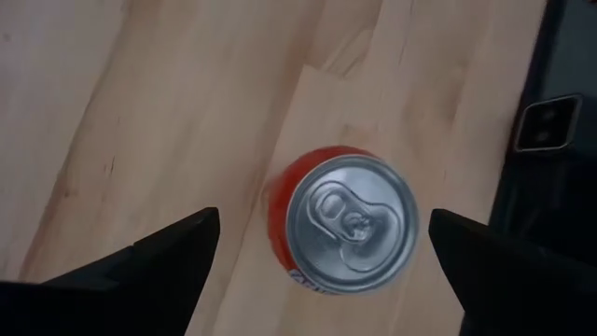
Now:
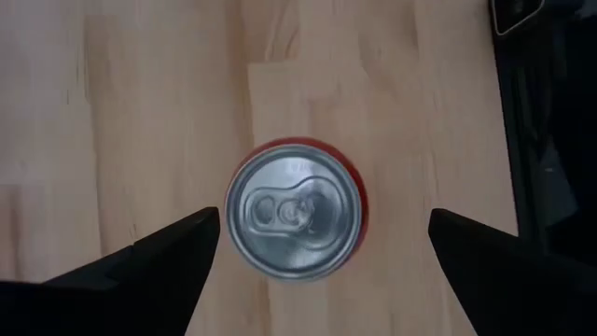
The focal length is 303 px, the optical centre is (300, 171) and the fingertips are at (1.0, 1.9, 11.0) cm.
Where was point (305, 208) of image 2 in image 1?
[366, 227]
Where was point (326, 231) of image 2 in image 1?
[366, 257]
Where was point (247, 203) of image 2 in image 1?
[321, 187]
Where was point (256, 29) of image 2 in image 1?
[325, 39]
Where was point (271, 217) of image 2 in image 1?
[333, 215]
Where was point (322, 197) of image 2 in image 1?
[384, 227]
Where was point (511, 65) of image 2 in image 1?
[511, 178]
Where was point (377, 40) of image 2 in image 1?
[423, 104]
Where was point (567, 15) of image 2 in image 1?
[575, 160]
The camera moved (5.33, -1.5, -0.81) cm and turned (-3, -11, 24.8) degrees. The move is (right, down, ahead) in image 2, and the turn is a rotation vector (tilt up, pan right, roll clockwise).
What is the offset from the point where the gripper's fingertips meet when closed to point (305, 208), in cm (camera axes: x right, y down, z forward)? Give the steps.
Match in image 1: (366, 227)
Lens distortion: small
Without the rotation = (366, 227) rotated by (3, 11, -24.8) degrees = (444, 167)
Shift in x = 444 − 305 = 139 px
Pixels from centre = 444 − 300 = 144 px
Depth = (focal length × move right − pixels from centre × move ahead) / shift = (303 × 5.33 − 144 × (-0.81)) / 139 = (1614.99 − (-116.64)) / 139 = 1731.63 / 139 = 12.5 cm
Right of the camera = (x − centre x) × depth / focal length = (305 − 300) × 12.5 / 303 = 0.2 cm
Down from the camera = (y − centre y) × depth / focal length = (208 − 171) × 12.5 / 303 = 1.5 cm
From the fingertips = (right, down, depth) − fingertips = (0.2, 1.5, 12.5) − (1.0, 1.9, 11.0) = (-0.8, -0.4, 1.5) cm
Is that point where the fingertips would close? maybe
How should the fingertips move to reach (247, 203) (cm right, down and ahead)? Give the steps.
Match in image 1: (321, 187)
Lens distortion: small
Without the rotation = (321, 187) rotated by (3, 11, -24.8) degrees = (381, 149)
Shift in x = 381 − 247 = 134 px
Pixels from centre = 381 − 300 = 81 px
Depth = (focal length × move right − pixels from centre × move ahead) / shift = (303 × 5.33 − 81 × (-0.81)) / 134 = (1614.99 − (-65.61)) / 134 = 1680.6 / 134 = 12.5 cm
Right of the camera = (x − centre x) × depth / focal length = (247 − 300) × 12.5 / 303 = -2.2 cm
Down from the camera = (y − centre y) × depth / focal length = (203 − 171) × 12.5 / 303 = 1.3 cm
From the fingertips = (right, down, depth) − fingertips = (-2.2, 1.3, 12.5) − (1.0, 1.9, 11.0) = (-3.2, -0.6, 1.5) cm
Is that point where the fingertips would close? no
